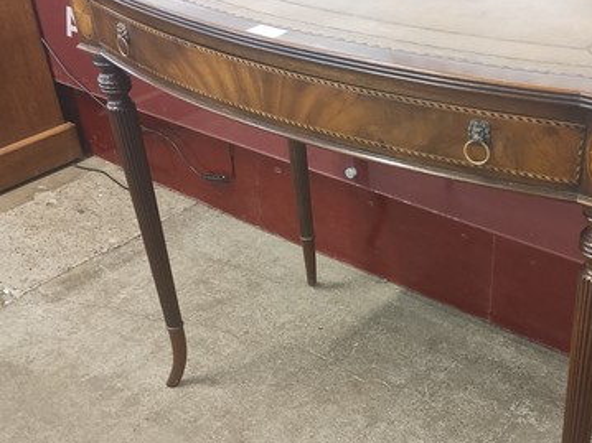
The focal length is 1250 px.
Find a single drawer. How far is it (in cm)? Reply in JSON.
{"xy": [345, 109], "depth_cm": 156.1}
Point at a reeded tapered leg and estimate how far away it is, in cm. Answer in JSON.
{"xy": [584, 381], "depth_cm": 161.0}
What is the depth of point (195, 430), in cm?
217.5
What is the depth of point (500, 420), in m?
2.190
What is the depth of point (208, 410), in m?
2.221
